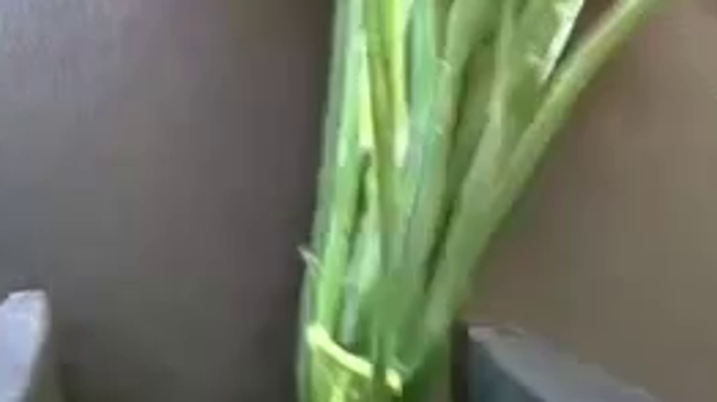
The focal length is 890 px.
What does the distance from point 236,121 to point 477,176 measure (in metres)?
0.04

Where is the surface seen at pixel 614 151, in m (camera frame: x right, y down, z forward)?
(0.039, -0.008, 0.143)

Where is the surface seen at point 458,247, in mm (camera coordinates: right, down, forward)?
(12, 6, 113)

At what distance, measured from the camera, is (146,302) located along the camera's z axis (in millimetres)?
116

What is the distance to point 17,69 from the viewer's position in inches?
4.77

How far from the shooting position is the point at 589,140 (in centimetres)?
14.3

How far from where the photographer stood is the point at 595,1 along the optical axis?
0.14 meters

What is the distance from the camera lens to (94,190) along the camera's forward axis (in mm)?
119

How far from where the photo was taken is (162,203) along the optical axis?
12.1cm

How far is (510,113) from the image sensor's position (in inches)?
4.61

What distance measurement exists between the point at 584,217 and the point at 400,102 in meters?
0.04

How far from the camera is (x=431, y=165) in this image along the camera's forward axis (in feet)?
0.36

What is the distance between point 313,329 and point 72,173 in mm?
40

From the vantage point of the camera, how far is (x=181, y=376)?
0.11m

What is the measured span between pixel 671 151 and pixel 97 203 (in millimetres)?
89

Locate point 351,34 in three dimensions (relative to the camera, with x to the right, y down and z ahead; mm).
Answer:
(-1, -21, 113)

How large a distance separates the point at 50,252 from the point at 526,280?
67 mm

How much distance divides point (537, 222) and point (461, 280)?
2.6cm
